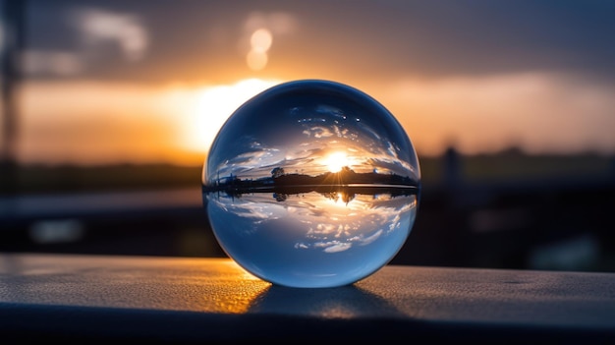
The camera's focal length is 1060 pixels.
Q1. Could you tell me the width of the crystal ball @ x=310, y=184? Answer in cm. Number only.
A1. 8.0

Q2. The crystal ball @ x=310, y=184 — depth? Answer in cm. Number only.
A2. 38.9

